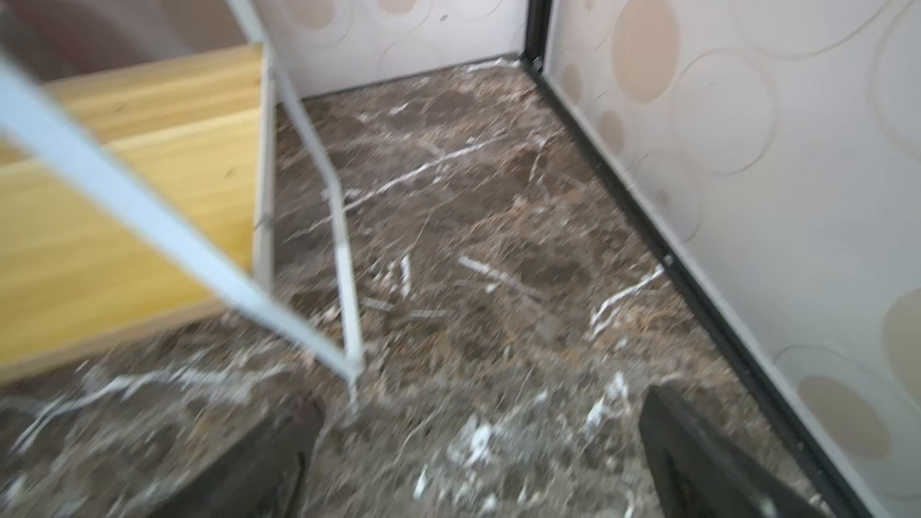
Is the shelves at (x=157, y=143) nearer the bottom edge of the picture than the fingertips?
No.

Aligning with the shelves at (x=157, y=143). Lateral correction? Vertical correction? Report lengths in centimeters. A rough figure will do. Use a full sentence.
In its own frame, the gripper should go toward the shelves at (x=157, y=143) by 19 cm left and 4 cm up.

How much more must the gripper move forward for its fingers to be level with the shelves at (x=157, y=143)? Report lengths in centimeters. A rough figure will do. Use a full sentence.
For the fingertips to be even with the shelves at (x=157, y=143), the arm must advance 12 cm.

